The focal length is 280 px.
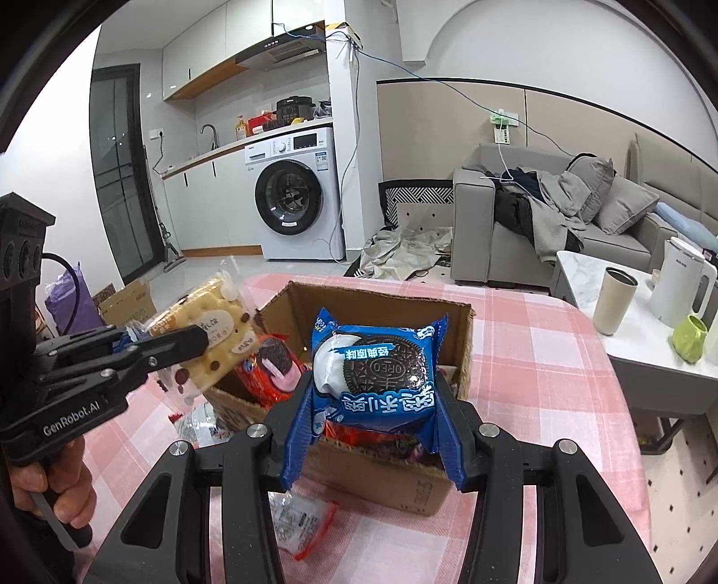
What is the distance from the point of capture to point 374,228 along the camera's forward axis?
209.4cm

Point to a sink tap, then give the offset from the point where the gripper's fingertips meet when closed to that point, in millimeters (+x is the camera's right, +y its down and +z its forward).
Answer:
[215, 140], offset (-1693, -1886, 2085)

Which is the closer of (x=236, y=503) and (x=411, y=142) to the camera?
(x=236, y=503)

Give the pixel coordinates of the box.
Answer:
(462,328)

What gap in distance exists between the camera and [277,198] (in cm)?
189.3

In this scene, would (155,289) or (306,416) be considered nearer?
(306,416)

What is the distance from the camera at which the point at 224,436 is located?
23.9 centimetres

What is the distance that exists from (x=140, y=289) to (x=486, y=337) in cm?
178.9

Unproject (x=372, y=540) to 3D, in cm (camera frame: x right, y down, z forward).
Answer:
(0.1, 21.3, 19.1)

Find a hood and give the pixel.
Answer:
(280,52)

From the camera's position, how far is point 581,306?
639 millimetres

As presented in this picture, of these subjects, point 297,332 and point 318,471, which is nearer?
point 318,471

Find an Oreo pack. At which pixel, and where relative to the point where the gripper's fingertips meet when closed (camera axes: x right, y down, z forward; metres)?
(377,369), offset (0.001, -0.014, -0.024)

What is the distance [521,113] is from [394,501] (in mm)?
2430

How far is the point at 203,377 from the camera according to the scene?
15.8 centimetres

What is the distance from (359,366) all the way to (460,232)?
58.56 inches

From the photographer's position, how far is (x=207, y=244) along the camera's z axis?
2.419 m

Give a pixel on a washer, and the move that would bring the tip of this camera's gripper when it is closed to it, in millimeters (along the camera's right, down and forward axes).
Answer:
[295,198], offset (-568, -886, 1771)

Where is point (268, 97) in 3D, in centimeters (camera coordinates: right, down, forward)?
(-97.3, -201.1, 188.1)

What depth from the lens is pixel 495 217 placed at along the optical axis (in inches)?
52.75

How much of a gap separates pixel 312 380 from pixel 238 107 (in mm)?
3107

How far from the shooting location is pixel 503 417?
293 mm
